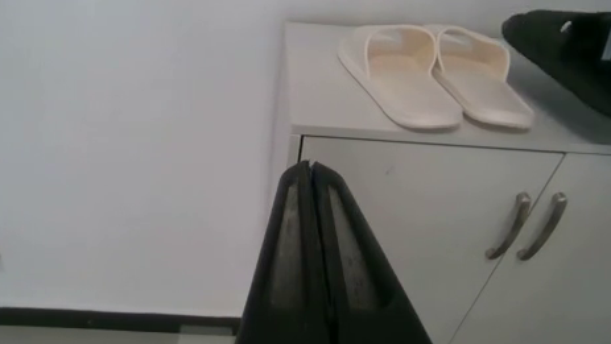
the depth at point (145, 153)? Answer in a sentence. Point (145, 153) sits 21.9 in from the camera.
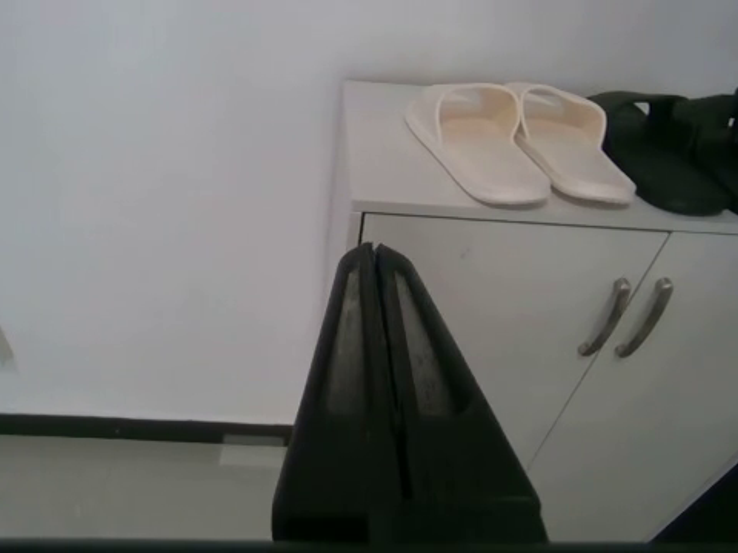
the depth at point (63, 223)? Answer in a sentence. Point (63, 223) sits 20.9 in from the camera.
